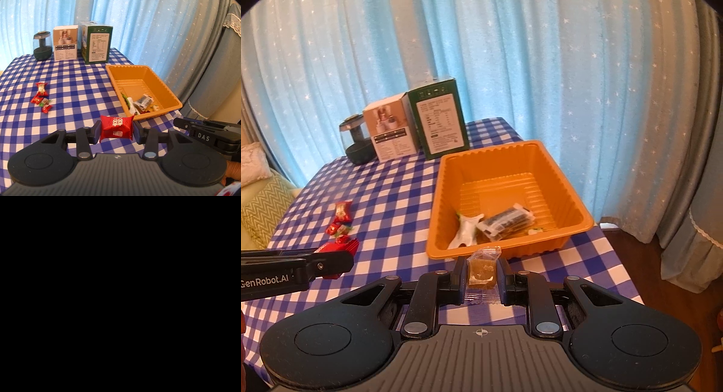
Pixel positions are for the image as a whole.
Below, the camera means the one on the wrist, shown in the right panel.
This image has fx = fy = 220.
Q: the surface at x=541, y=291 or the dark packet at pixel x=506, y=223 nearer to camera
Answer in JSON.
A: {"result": "surface at x=541, y=291"}
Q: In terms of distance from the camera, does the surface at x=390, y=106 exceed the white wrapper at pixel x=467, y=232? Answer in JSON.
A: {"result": true}
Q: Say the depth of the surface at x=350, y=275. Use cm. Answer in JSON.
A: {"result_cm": 33.8}
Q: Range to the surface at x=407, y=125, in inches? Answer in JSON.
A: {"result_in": 24.1}
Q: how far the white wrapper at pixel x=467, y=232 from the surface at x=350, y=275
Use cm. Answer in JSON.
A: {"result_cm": 22.6}
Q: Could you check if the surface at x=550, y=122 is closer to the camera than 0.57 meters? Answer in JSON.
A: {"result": false}
